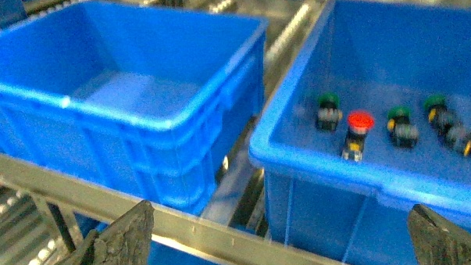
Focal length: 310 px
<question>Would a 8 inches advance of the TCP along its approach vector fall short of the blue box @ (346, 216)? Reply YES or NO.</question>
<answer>NO</answer>
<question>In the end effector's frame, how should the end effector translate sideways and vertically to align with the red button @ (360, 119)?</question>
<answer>6.5 inches to the right / 5.7 inches down</answer>
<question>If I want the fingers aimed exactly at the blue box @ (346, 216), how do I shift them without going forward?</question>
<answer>3.3 inches to the right / 5.6 inches down</answer>
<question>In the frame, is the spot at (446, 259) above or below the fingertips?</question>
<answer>below</answer>
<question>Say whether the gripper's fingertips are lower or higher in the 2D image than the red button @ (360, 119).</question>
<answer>lower</answer>
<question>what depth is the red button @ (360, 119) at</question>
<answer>about 19.3 inches</answer>
